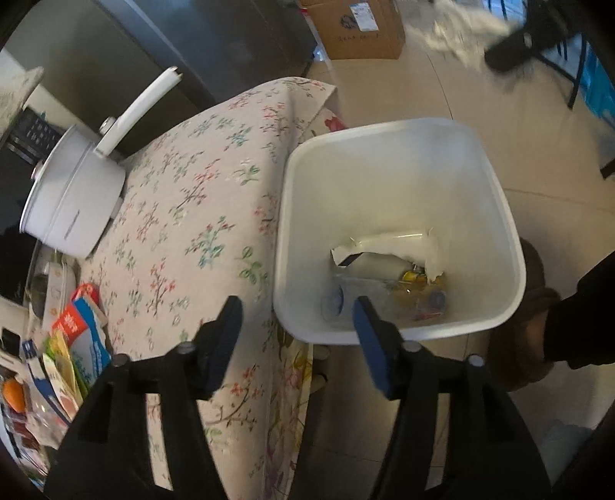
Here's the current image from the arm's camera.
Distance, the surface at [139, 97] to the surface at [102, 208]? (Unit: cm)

20.8

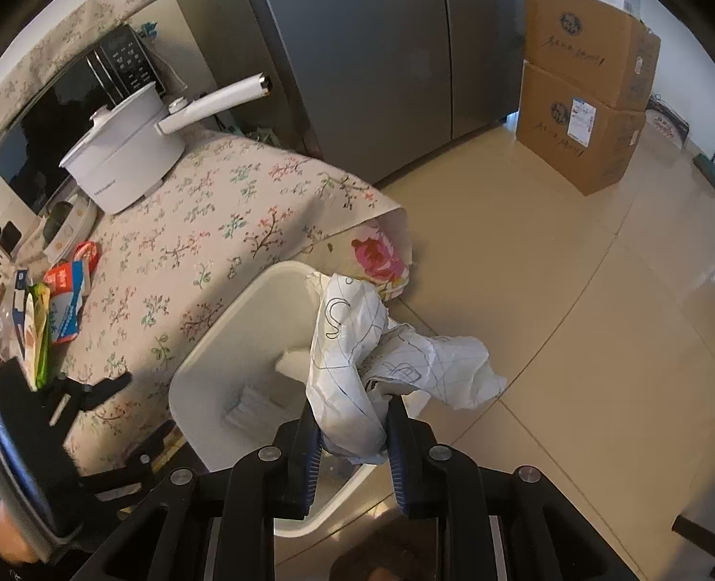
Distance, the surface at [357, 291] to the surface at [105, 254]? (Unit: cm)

50.4

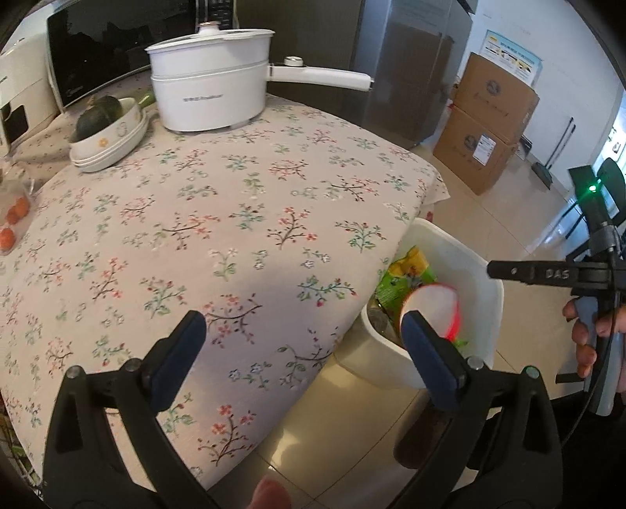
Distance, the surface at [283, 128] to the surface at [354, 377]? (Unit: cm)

51.3

